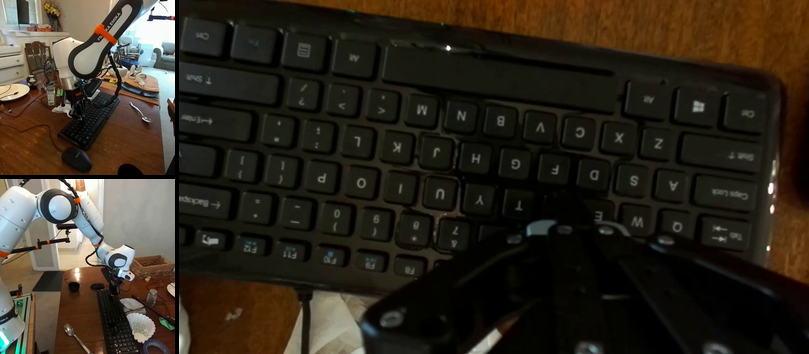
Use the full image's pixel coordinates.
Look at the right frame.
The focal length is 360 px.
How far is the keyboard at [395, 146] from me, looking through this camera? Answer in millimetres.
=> 172 millimetres
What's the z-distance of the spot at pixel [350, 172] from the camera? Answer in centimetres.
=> 17.2 centimetres
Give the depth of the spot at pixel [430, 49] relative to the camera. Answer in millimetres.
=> 172 millimetres
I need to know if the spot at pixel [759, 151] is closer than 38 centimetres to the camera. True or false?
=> true
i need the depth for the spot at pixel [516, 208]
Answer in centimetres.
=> 17.2 centimetres
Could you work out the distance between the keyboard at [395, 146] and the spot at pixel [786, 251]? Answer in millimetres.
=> 212 millimetres
